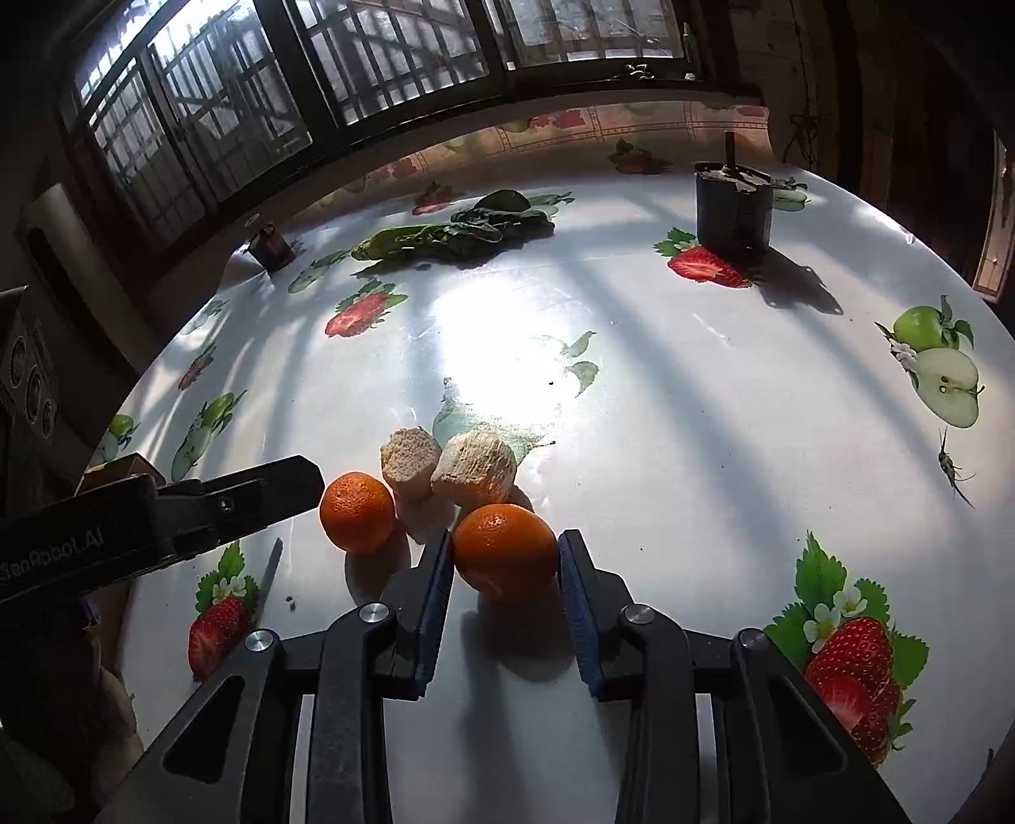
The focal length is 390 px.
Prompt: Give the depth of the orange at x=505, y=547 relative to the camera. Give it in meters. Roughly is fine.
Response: 0.10 meters

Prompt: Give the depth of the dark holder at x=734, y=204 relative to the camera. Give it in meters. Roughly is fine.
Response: 0.18 meters

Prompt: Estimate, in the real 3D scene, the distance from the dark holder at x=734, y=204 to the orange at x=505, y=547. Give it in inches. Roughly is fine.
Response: 10 inches

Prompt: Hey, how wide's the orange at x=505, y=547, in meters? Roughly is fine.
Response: 0.03 meters

